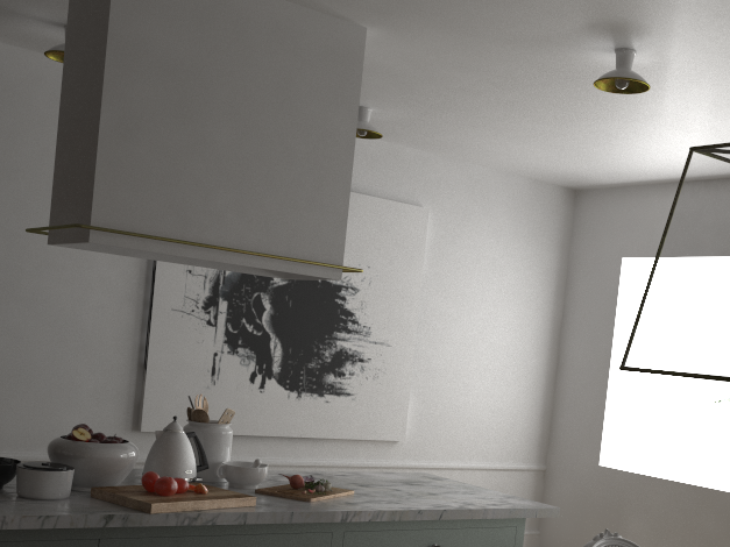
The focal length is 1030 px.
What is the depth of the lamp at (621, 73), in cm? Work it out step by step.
Endpoints: (593, 84), (649, 85)
True size: about 19.5 cm
Size in pixels = sqrt((649 - 593)^2 + (85 - 84)^2) = 56 px
Depth = focal length * true size / size in pixels = 1030 * 19.5 / 56 = 358.7 cm
